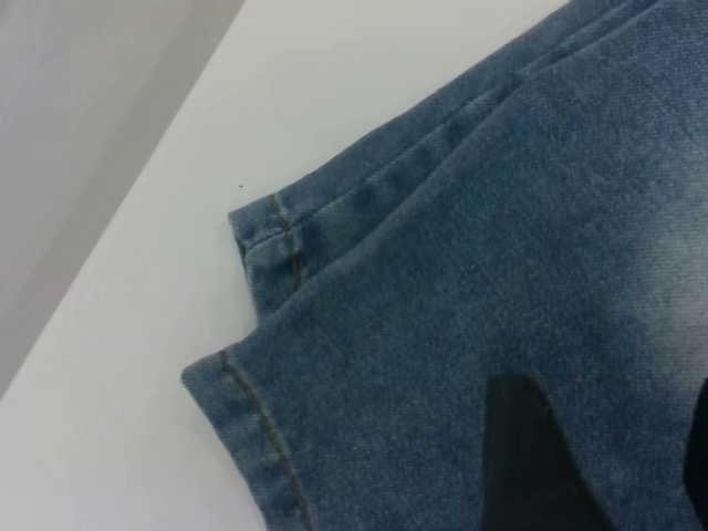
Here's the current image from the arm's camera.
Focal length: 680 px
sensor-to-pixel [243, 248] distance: 24cm.
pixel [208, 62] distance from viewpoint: 26cm.
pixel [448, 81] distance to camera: 23cm.
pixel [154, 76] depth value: 27cm.
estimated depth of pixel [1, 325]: 27cm.
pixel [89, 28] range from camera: 28cm.
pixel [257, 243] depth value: 23cm.
